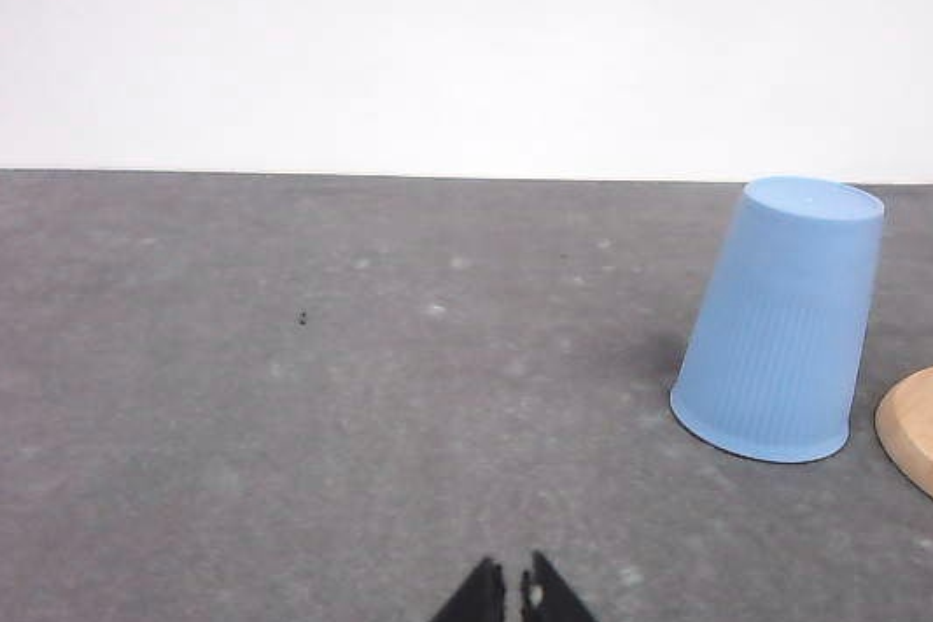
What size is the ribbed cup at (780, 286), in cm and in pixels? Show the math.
True size ≈ 12.5 cm
Opposite edges: (752, 455), (799, 177)
Size in the image = √((799 − 752)² + (455 − 177)²) = 282 px
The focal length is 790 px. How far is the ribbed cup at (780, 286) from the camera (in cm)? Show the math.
Depth = focal length × true size / size in the image = 790 × 12.5 / 282 = 35.0 cm
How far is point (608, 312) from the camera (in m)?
0.491
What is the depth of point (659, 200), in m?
0.679
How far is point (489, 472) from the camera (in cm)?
34.6
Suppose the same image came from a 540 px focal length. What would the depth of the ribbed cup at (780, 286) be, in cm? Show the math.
Depth = focal length × true size / size in the image = 540 × 12.5 / 282 = 23.9 cm
